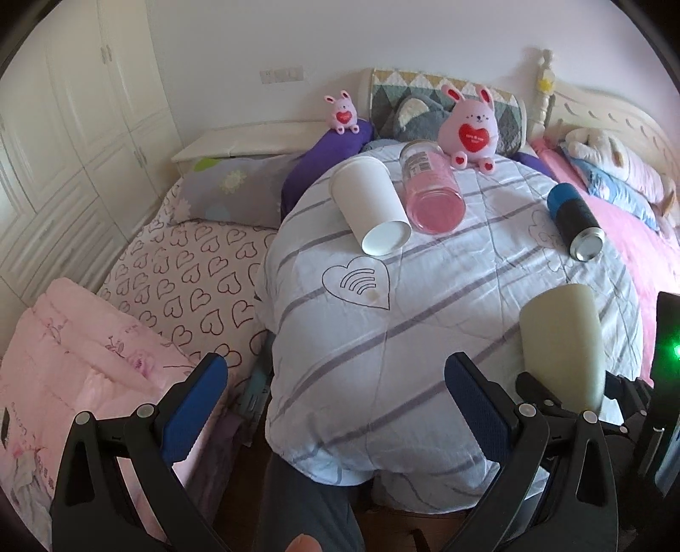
Any idea how wide the white paper cup located at (x=362, y=188) is? In cm, please.
=> 5.7
What's the length of the vector from the white paper cup located at (x=362, y=188) to the pink jar located at (x=435, y=204)? In cm, please.
=> 8.0
I'd like the distance from the camera to the pink jar. In cm, please.
=> 25.3
